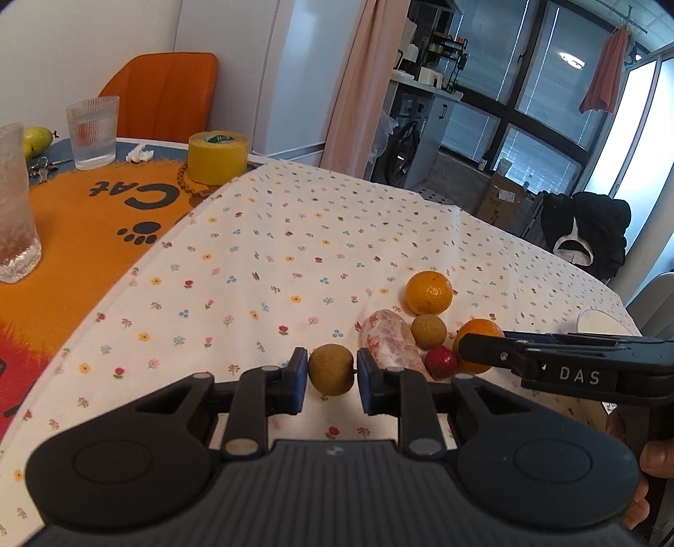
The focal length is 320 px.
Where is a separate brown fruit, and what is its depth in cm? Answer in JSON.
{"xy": [331, 361], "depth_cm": 14.0}
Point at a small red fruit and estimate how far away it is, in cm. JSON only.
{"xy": [441, 361], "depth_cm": 19.8}
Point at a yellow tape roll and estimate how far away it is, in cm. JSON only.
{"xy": [216, 154], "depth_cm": 32.9}
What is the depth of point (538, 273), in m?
0.383
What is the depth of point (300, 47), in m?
0.687
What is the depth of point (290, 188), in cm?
36.9
